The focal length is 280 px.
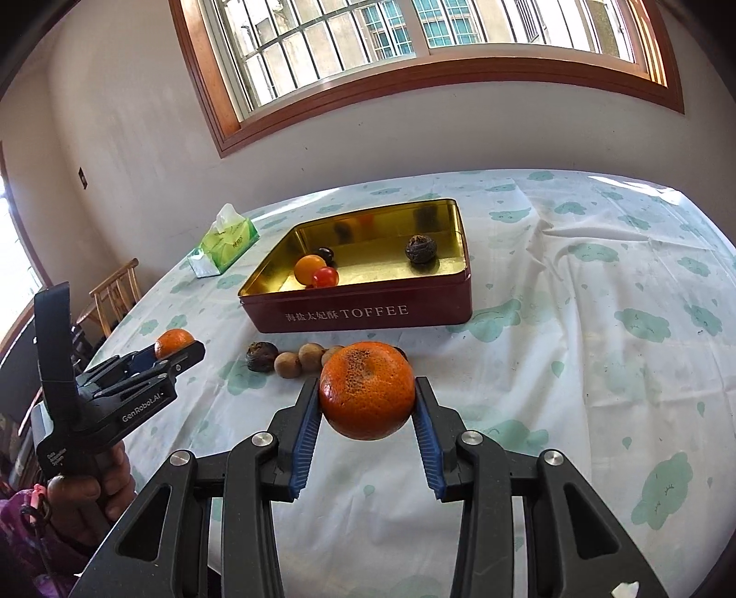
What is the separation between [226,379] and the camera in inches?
10.25

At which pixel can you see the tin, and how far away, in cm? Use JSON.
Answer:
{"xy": [364, 315], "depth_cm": 25.2}

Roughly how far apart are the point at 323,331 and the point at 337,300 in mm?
46

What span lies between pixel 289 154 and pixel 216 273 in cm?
52.2

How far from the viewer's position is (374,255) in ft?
1.196

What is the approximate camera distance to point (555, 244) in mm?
279

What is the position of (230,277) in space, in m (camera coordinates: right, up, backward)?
(-0.239, 0.064, -0.455)

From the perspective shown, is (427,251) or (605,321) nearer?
(605,321)

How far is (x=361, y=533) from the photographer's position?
0.129 meters

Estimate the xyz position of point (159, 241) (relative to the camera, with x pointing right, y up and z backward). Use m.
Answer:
(-1.253, 0.438, -1.346)

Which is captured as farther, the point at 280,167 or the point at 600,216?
the point at 280,167

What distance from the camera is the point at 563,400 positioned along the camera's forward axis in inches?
5.81

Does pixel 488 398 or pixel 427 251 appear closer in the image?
pixel 488 398

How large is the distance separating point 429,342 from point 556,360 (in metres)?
0.105

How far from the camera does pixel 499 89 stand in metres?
0.461

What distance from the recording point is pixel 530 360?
18.3 centimetres

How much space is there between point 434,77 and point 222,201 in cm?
90.8

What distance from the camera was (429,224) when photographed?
1.179ft
